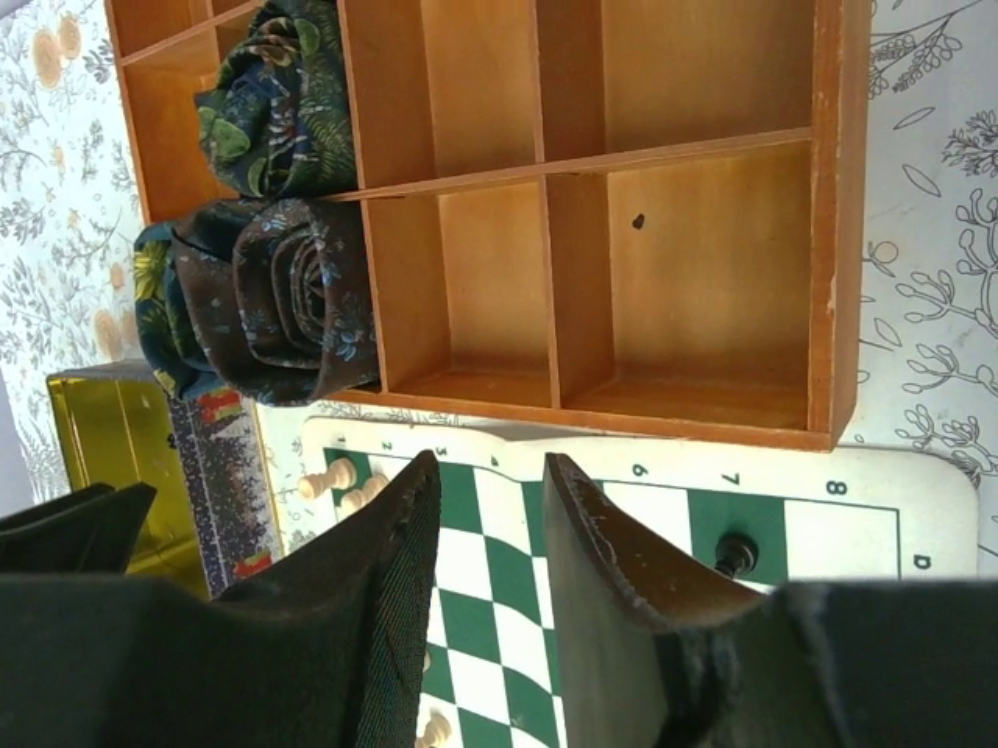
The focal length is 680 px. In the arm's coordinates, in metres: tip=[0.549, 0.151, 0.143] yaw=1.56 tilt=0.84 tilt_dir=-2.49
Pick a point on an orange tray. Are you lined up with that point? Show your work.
Orange tray: pixel (702, 267)
Going straight down, the gripper lands at: (694, 360)
Offset right in the picture ≈ 0.002 m
Offset up in the picture ≈ 0.034 m
Picture right, in the arm's axes = (cos(yaw), sin(yaw)) = (cos(1.56), sin(1.56)) = (0.011, 1.000)
Picture up, in the arm's axes = (-sin(yaw), cos(yaw)) = (-1.000, 0.011)
Move = offset right × picture right + offset up × picture up = 0.002 × (0.011, 1.000) + 0.034 × (-1.000, 0.011) = (-0.034, 0.002) m
Target = tip + move = (0.549, 0.151) + (-0.034, 0.002) = (0.515, 0.153) m
Length of the move = √((-0.034)² + 0.002²) = 0.034 m
Lined up (within 0.02 m)? 0.034 ≥ 0.02, so no
